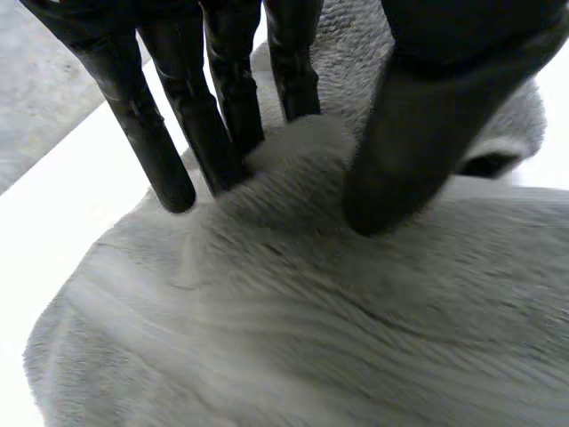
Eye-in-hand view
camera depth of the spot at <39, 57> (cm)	56.9
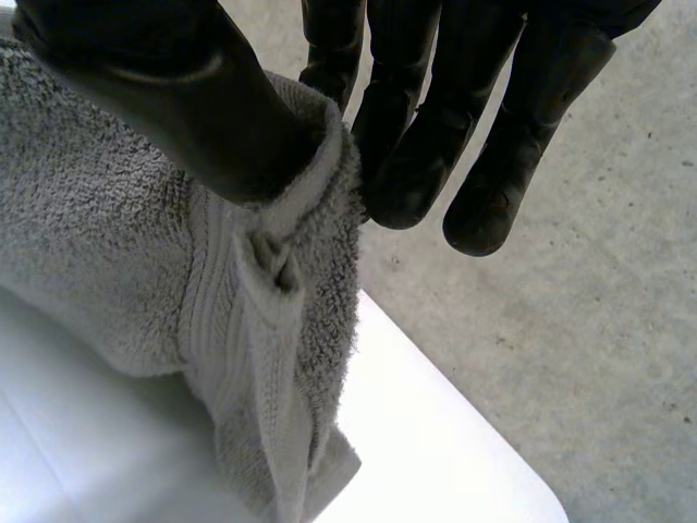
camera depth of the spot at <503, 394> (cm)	66.4
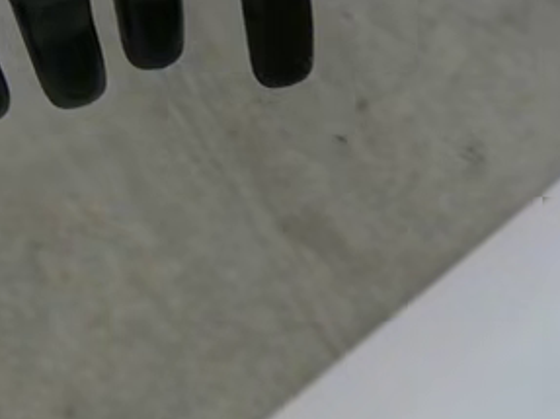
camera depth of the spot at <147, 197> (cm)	58.8
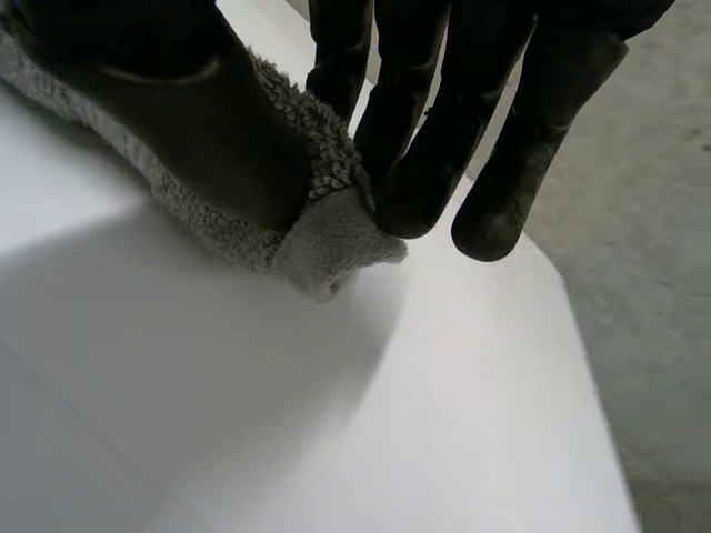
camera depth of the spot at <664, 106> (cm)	48.9
